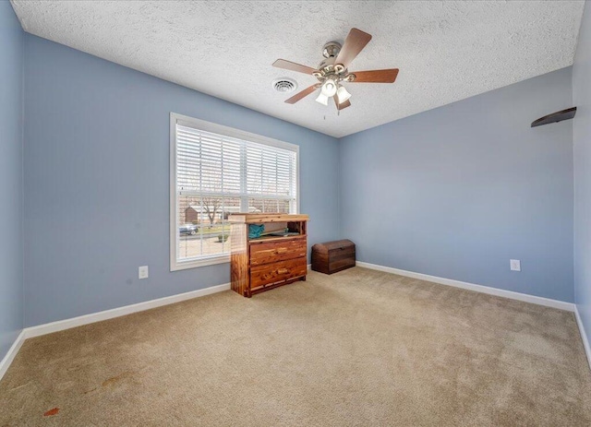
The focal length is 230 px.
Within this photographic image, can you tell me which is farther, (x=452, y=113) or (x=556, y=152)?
(x=452, y=113)

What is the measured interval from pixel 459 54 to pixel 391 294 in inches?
104

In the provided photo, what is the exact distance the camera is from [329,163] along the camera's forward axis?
14.8 ft

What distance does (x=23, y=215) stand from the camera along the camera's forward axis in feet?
6.18

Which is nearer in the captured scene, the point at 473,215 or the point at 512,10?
the point at 512,10

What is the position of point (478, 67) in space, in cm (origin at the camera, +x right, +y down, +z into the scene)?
(189, -151, 238)

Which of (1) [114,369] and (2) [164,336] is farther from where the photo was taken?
(2) [164,336]

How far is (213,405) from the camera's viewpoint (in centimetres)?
124

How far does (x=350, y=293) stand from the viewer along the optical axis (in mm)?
2896

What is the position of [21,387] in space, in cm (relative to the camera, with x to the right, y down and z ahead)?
(-160, 102, 135)

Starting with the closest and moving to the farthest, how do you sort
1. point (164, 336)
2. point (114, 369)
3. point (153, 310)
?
point (114, 369) → point (164, 336) → point (153, 310)

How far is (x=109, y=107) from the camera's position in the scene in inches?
89.1

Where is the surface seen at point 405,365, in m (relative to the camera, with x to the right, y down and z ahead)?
(0.74, 1.03, 1.55)

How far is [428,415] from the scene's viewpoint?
1169mm

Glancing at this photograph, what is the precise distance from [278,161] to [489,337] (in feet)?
10.6

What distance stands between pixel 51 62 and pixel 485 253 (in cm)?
497

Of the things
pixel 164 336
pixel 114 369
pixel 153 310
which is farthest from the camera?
pixel 153 310

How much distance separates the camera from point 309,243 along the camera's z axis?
13.5ft

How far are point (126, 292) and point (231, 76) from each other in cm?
252

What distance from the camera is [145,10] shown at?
67.4 inches

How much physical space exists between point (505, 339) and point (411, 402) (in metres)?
1.23

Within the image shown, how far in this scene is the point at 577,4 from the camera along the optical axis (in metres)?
1.65

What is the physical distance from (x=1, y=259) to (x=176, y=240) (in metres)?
1.29
